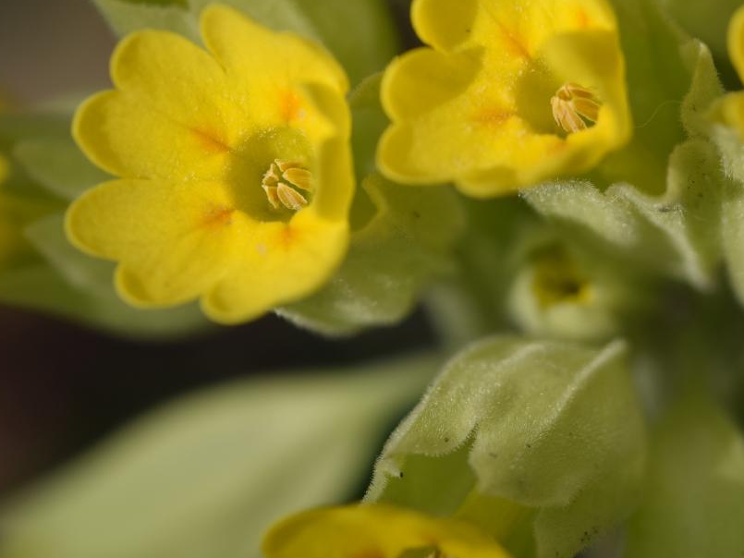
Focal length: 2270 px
Let me know the depth of the yellow petal at <157, 236>. Use a full sentence.
The scene depth at the yellow petal at <157, 236> is 9 cm.
From the camera's point of view, how much farther is the spot at pixel <247, 473> than the yellow corolla tube at <217, 167>? Use a full sentence.
The difference in camera distance, the spot at pixel <247, 473> minus the yellow corolla tube at <217, 167>, is 4 cm.
At what distance from the camera does the spot at pixel <251, 248> appear? Use a full sentence.
In camera coordinates, the spot at pixel <251, 248> has a depth of 9 cm.
camera to the spot at pixel <216, 282> distance pls
Use a full sentence.
The estimated depth of the spot at pixel <216, 282> from the camera is 9 cm.
Depth of the spot at pixel <548, 394> from the viewer? Use a full sentence.
The z-distance from the camera to the spot at pixel <548, 394> is 9 cm.
Could you work out the distance between the yellow petal at <157, 236> and the spot at pixel <247, 473>? Use a full sentence.
In the real scene, the yellow petal at <157, 236> and the spot at pixel <247, 473> are separated by 4 cm, point to point.
